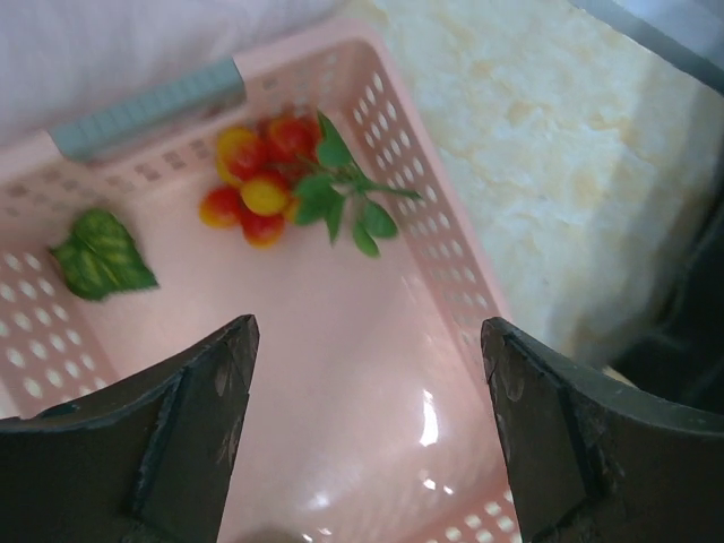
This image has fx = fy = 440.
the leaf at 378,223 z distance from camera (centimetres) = 26.9
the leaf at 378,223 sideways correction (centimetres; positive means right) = 0.4
